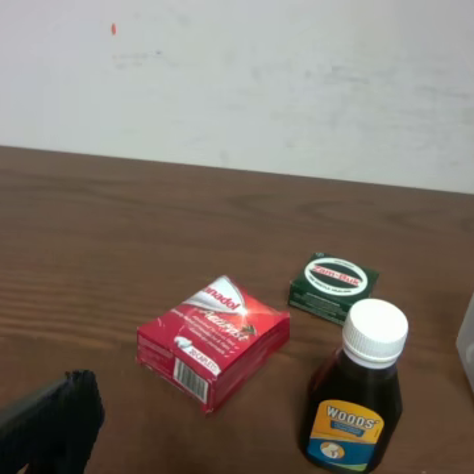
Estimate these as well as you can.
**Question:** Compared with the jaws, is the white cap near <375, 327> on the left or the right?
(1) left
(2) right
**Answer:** 2

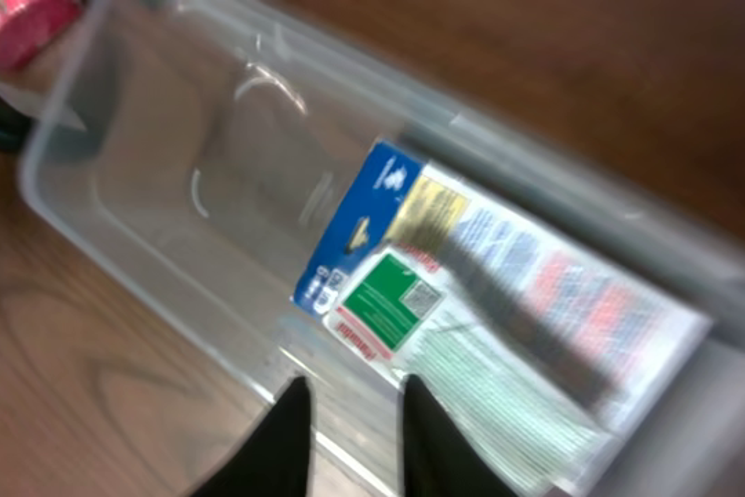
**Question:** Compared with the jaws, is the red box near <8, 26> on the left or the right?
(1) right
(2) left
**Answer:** 2

